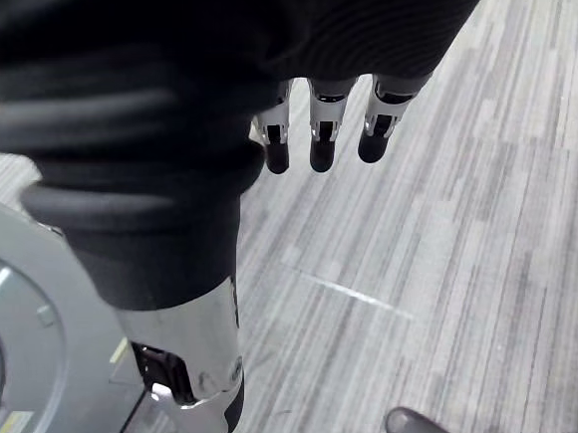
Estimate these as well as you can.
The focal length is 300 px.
Tell me if pixel x=458, y=348 is beyond 50 in from the camera.
Options: No | Yes
=> No
What's the depth of pixel x=438, y=337 in this frame?
Options: 21.9 in | 36.0 in | 59.1 in
=> 21.9 in
How far back from the lens is pixel x=455, y=357?
Options: 21.0 in | 6.9 in | 12.0 in
=> 21.0 in
How far does pixel x=453, y=110 lie from the point of view of this shot?
Options: 33.0 in | 48.4 in
=> 33.0 in
